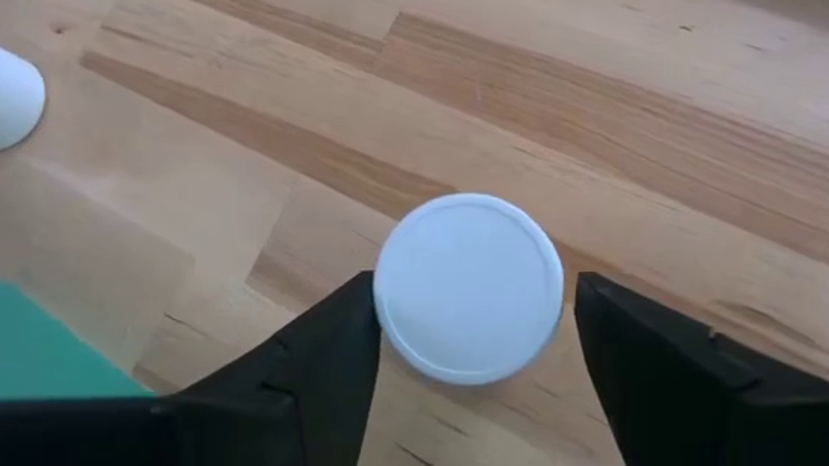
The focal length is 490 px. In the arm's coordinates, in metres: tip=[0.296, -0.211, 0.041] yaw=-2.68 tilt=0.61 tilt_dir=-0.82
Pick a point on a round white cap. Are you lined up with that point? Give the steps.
Round white cap: at (399, 330)
Going straight down, the gripper lands at: (486, 289)
Offset right in the image ≈ -0.016 m
Offset up in the image ≈ -0.009 m
Image right, in the arm's axes = (cos(yaw), sin(yaw)) = (cos(-2.68), sin(-2.68)) = (-0.895, -0.445)
Image up, in the arm's axes = (-sin(yaw), cos(yaw)) = (0.445, -0.895)
Move = offset right · image right + offset up · image up = -0.016 · (-0.895, -0.445) + (-0.009) · (0.445, -0.895) = (0.010, 0.015) m
Goal = tip + move = (0.296, -0.211) + (0.010, 0.015) = (0.306, -0.196) m
Distance to move = √(0.010² + 0.015²) = 0.018 m
Lined up (within 0.02 m)? 0.018 < 0.02, so yes
